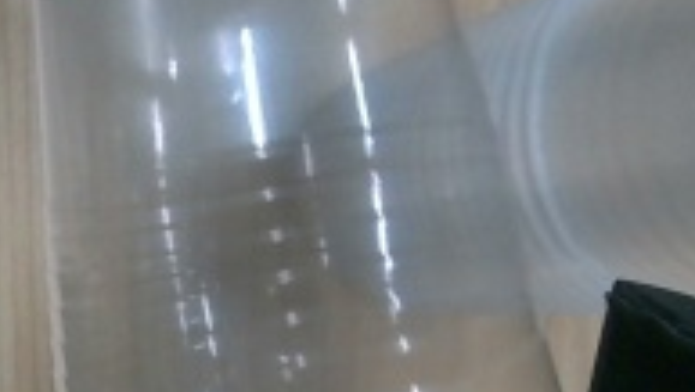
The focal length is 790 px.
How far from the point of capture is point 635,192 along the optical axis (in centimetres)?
13.8

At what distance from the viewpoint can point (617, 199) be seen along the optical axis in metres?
0.14

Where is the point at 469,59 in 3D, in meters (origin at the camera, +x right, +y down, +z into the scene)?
(0.024, -0.027, 0.171)

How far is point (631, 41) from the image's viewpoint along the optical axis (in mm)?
140

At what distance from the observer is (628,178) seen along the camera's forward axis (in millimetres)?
138

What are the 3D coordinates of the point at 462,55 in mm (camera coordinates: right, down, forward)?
(23, -29, 175)

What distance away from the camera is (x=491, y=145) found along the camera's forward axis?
159 millimetres

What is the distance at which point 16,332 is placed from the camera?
179 mm

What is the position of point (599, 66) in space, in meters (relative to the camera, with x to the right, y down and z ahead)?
(0.041, -0.021, 0.142)

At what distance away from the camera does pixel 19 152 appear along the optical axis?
185 millimetres

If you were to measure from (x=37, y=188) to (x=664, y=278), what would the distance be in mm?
137

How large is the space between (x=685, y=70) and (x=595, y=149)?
18 millimetres

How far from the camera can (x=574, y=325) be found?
270 mm

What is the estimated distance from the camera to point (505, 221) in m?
0.16

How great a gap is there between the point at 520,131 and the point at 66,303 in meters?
0.11

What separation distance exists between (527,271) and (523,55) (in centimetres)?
4.2
